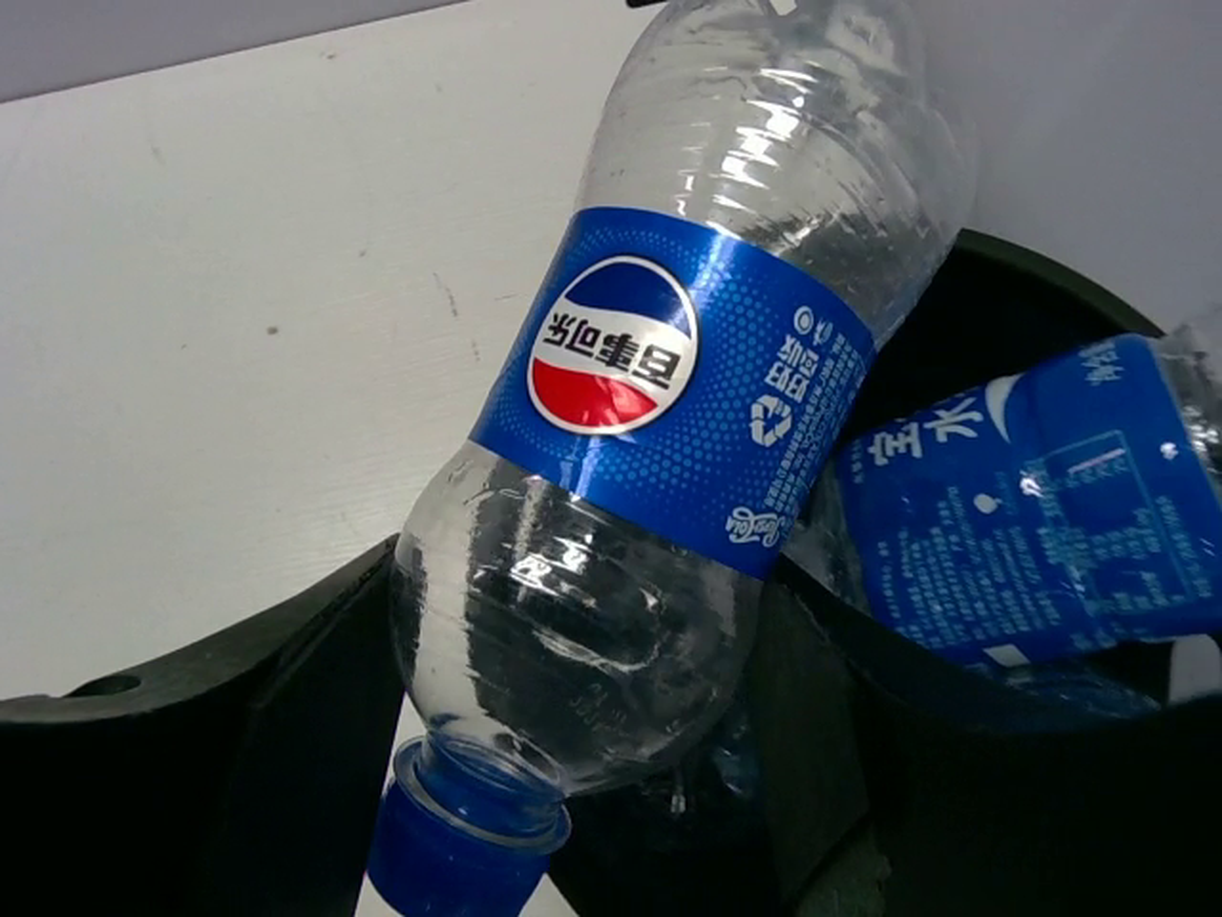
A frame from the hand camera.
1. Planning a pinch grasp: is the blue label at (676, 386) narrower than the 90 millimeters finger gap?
yes
